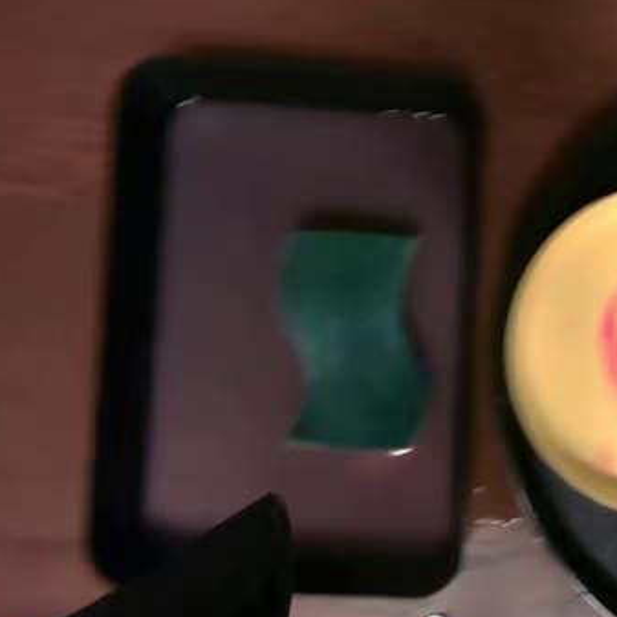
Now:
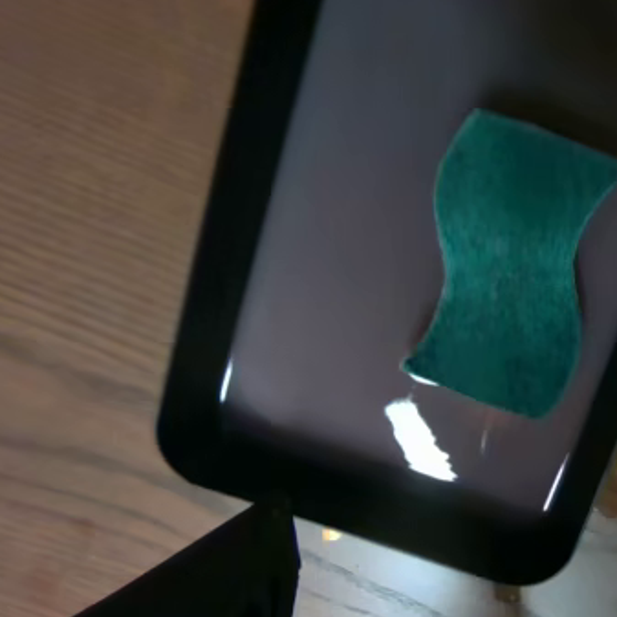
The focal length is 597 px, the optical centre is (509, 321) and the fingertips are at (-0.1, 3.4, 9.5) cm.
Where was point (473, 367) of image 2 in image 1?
[340, 421]
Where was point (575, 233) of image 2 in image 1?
[393, 298]
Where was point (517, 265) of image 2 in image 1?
[355, 335]
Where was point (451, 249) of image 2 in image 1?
[302, 340]
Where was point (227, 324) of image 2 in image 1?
[137, 451]
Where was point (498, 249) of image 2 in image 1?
[338, 329]
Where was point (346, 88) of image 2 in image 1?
[198, 244]
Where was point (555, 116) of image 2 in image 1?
[356, 219]
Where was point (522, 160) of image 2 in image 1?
[339, 258]
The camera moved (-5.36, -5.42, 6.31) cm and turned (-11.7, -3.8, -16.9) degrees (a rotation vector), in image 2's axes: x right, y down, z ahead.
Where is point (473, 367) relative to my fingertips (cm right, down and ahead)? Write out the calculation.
Match in image 1: (340, 421)
Lens distortion: small
With the camera's turn undone = (340, 421) rotated by (11.7, 3.8, 16.9) degrees = (379, 253)
Parallax in y = 253 − 367 = -114 px
Pixels from centre = 253 − 321 = -68 px
Depth = (focal length × move down − pixels from centre × move ahead) / parallax = (597 × (-5.42) − (-68) × 6.31) / (-114) = (-3235.74 − (-429.08)) / (-114) = -2806.66 / (-114) = 24.6 cm
Right of the camera = (x − centre x) × depth / focal length = (473 − 509) × 24.6 / 597 = -1.5 cm
Down from the camera = (y − centre y) × depth / focal length = (367 − 321) × 24.6 / 597 = 1.9 cm
From the fingertips = (right, down, depth) − fingertips = (-1.5, 1.9, 24.6) − (-0.1, 3.4, 9.5) = (-1.4, -1.5, 15.1) cm
Between the fingers? no
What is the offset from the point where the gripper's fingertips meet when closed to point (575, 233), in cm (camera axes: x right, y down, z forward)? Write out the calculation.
Match in image 1: (393, 298)
Lens distortion: small
With the camera's turn undone = (393, 298) rotated by (11.7, 3.8, 16.9) degrees = (460, 148)
Parallax in x = 460 − 575 = -115 px
Pixels from centre = 460 − 509 = -49 px
Depth = (focal length × move right − pixels from centre × move ahead) / parallax = (597 × (-5.36) − (-49) × 6.31) / (-115) = (-3199.92 − (-309.19)) / (-115) = -2890.73 / (-115) = 25.1 cm
Right of the camera = (x − centre x) × depth / focal length = (575 − 509) × 25.1 / 597 = 2.8 cm
Down from the camera = (y − centre y) × depth / focal length = (233 − 321) × 25.1 / 597 = -3.7 cm
From the fingertips = (right, down, depth) − fingertips = (2.8, -3.7, 25.1) − (-0.1, 3.4, 9.5) = (2.9, -7.1, 15.6) cm
Between the fingers? no
